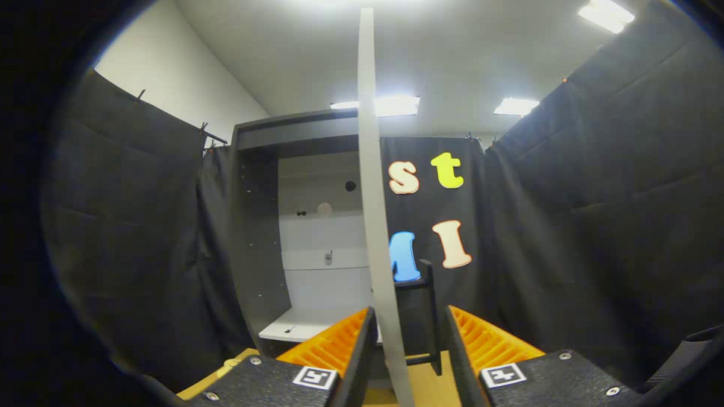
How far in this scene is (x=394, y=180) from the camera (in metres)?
1.43

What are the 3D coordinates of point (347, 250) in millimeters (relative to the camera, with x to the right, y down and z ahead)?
(-51, 174, 779)

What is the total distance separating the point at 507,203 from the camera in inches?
44.98

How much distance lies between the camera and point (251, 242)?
601 mm

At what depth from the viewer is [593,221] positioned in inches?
22.07

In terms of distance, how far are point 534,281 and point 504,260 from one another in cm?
23.1

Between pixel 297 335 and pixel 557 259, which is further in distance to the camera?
pixel 557 259

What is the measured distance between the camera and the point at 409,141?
1520 millimetres

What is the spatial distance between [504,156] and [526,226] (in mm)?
525

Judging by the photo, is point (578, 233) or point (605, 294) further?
point (578, 233)

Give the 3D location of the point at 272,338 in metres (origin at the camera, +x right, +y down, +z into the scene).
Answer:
(-0.251, 0.383, 0.501)

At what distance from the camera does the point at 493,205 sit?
4.178 ft

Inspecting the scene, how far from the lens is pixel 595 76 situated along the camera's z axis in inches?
16.78

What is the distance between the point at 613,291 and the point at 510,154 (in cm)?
99.5

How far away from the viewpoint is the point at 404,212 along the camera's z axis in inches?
53.74

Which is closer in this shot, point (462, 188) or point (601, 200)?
point (601, 200)

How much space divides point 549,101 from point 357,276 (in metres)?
1.13
